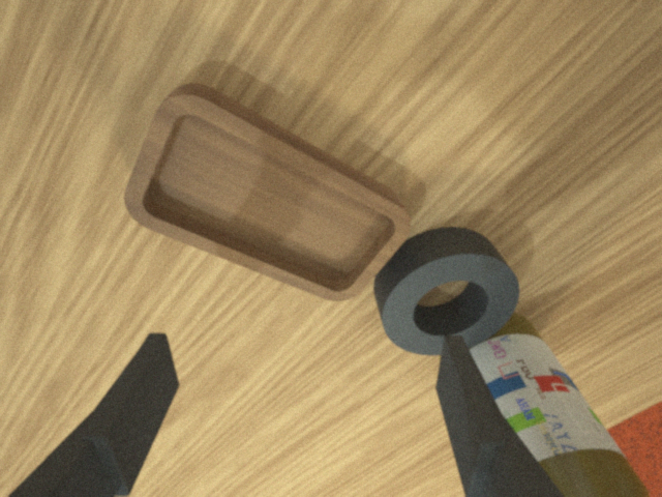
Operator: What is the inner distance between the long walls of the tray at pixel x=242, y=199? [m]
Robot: About 0.04 m.
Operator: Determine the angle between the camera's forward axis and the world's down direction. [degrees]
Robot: About 36 degrees.
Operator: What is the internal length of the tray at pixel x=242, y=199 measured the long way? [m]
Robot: About 0.08 m.
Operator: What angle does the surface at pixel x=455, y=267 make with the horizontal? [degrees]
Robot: About 0 degrees.
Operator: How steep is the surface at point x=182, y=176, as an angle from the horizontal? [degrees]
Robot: About 0 degrees.
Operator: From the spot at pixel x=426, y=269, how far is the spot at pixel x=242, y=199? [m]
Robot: About 0.07 m.
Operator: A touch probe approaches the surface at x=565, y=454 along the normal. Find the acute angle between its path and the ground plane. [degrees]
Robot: About 2 degrees.
